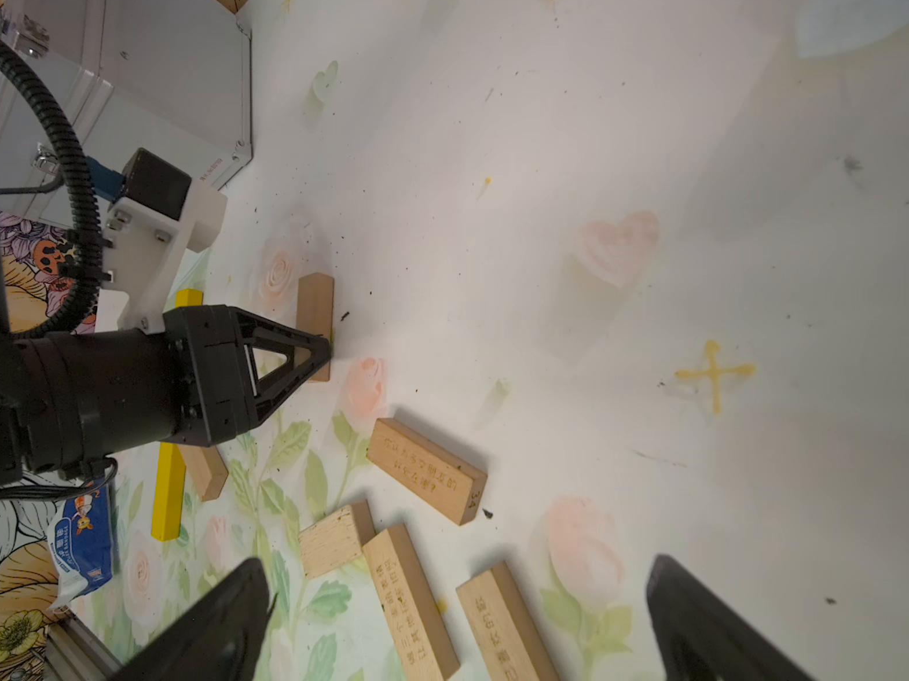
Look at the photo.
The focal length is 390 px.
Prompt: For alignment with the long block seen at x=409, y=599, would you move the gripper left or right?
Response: Should be left.

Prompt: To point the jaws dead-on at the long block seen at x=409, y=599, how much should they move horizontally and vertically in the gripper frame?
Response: Go 2.6 cm left and 12.1 cm down.

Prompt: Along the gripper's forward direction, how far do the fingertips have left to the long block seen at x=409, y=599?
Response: Roughly 7.0 cm ahead of the tips.

